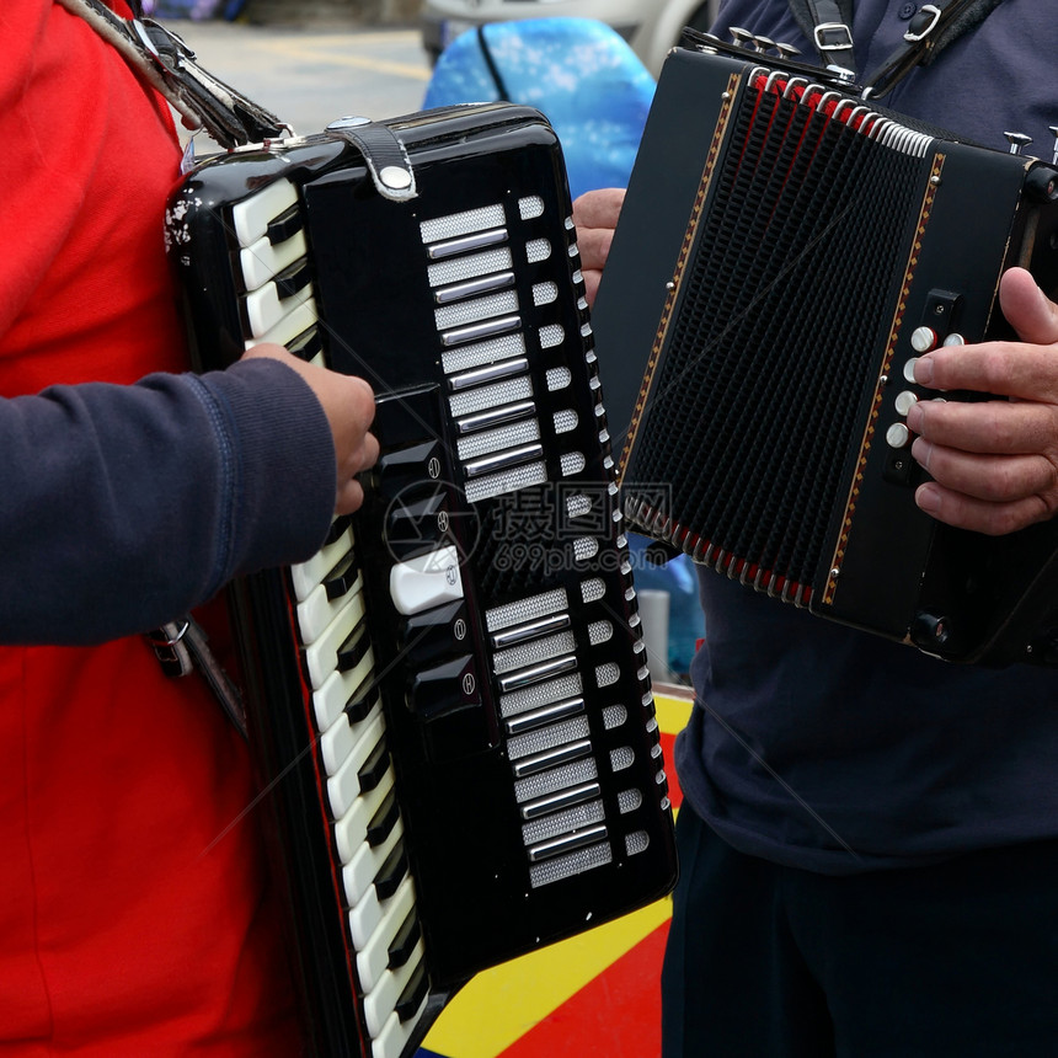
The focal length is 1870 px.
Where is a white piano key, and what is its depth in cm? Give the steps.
Pixel: (384, 935)
Endpoints: (361, 987), (410, 876)
Span in pixels = √((410 − 361)² + (987 − 876)²) = 121 px
True span ≈ 9.4 cm
Distance = focal length × true span ÷ span in pixels = 1870 × 9.4 ÷ 121 = 145.3 cm
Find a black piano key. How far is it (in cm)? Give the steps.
Pixel: (405, 941)
Endpoints: (393, 968), (413, 908)
Span in pixels = √((413 − 393)² + (968 − 908)²) = 63 px
True span ≈ 5.0 cm
Distance = focal length × true span ÷ span in pixels = 1870 × 5.0 ÷ 63 = 148.4 cm
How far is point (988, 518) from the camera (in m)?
1.563
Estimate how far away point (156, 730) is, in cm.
138.6
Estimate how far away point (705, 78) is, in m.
1.772
